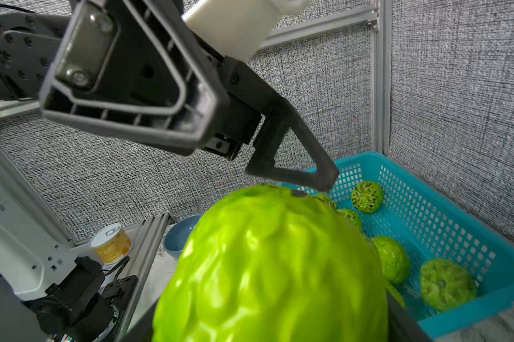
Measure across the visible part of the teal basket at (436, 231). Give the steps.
Actual span ≈ 32.8 cm
Edge pixels: (382, 155), (490, 316)
Span in pixels = sqrt((490 - 382)^2 + (316 - 155)^2) = 194 px
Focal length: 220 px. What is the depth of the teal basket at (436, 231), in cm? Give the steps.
Depth = focal length * actual span / span in pixels = 220 * 32.8 / 194 = 37.2 cm
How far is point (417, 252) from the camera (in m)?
0.41
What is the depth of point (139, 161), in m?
0.64
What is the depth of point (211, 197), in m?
0.73
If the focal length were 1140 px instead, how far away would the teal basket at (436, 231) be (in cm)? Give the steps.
Depth = focal length * actual span / span in pixels = 1140 * 32.8 / 194 = 192.7 cm
